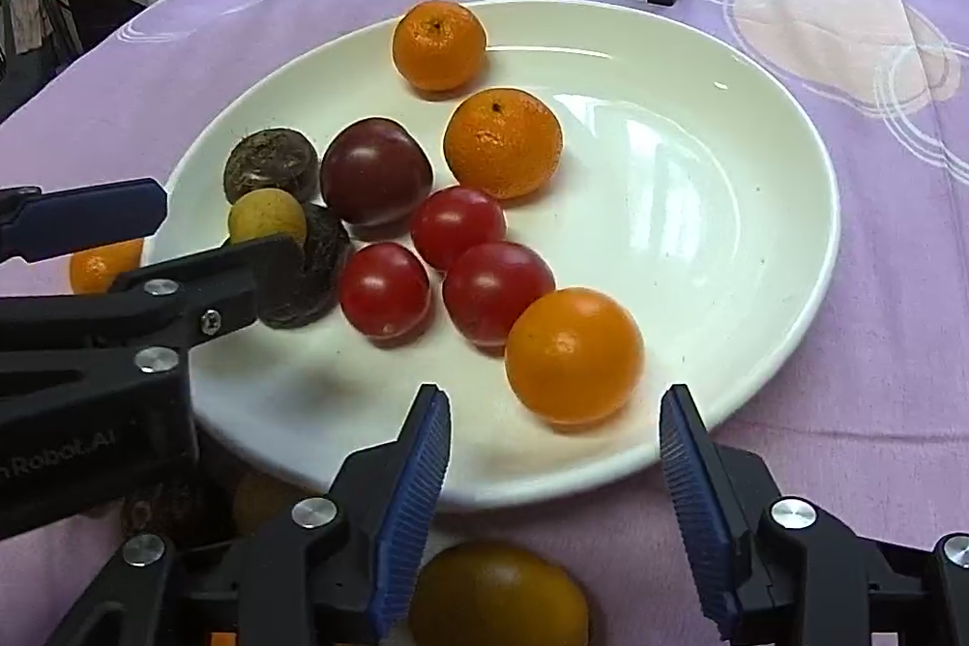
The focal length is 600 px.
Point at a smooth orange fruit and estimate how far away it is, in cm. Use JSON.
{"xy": [574, 356], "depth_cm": 14.3}
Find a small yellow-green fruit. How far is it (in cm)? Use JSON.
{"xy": [266, 216], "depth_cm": 16.4}
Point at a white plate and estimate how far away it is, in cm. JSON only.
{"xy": [709, 132], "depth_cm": 24.2}
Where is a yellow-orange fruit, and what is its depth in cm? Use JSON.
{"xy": [500, 612], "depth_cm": 10.8}
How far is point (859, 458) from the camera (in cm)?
15.4
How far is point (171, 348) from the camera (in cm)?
8.2
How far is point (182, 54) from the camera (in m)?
0.354
